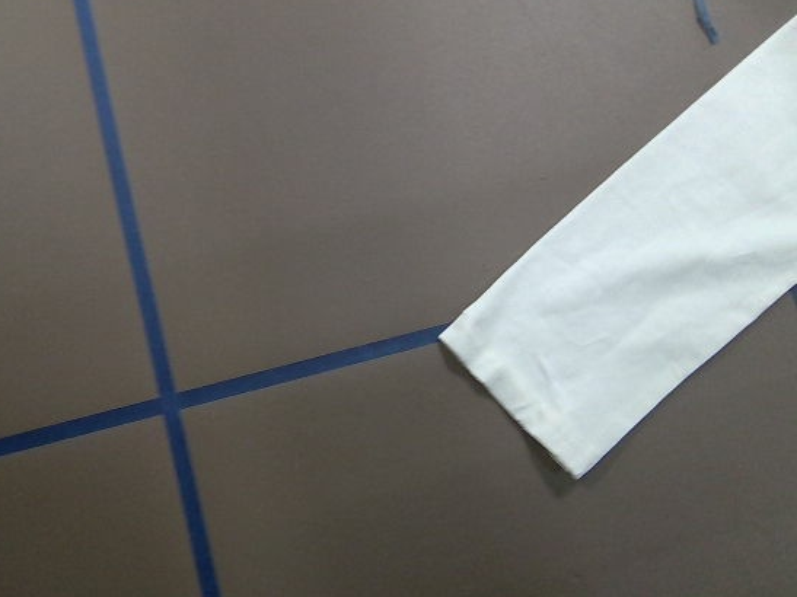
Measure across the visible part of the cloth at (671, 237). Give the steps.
Physical size ≈ 12.4 cm
Opposite edges: (613, 173), (748, 322)
Size in pixels = √((748 - 613)² + (322 - 173)²) = 201 px
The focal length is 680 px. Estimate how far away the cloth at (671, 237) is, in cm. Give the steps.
Distance = focal length · physical size / size in pixels = 680 · 12.4 / 201 = 42.0 cm
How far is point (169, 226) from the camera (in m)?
0.401
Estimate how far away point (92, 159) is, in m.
0.402
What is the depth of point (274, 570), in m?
0.377
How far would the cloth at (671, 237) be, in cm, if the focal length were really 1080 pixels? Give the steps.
Distance = focal length · physical size / size in pixels = 1080 · 12.4 / 201 = 66.6 cm
